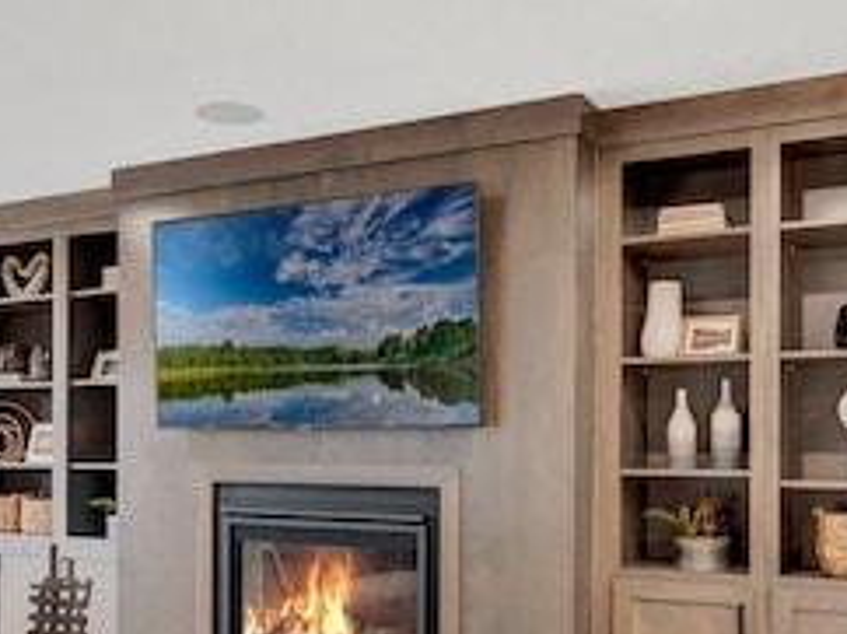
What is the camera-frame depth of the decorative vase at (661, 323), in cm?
372.5
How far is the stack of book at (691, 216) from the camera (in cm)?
360.9
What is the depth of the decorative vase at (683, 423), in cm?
370.5
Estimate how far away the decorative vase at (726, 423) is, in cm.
364.3
